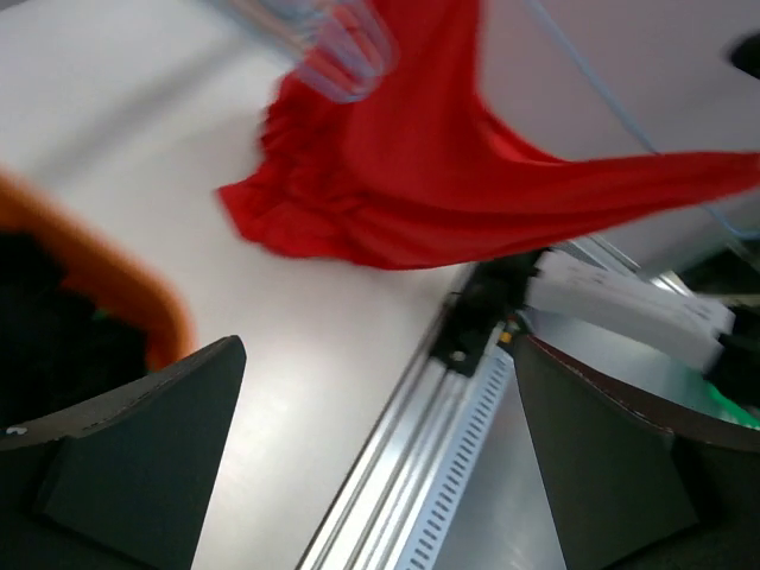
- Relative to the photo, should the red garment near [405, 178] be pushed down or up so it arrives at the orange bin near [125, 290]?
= down
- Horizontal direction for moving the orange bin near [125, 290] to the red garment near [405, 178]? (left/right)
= right
